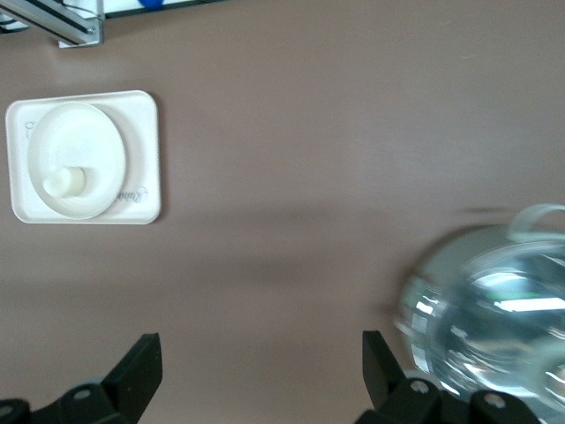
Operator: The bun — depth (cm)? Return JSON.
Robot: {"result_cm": 56.4}
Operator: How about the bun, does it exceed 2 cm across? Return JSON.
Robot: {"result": true}
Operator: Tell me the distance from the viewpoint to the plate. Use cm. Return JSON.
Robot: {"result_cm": 59.5}
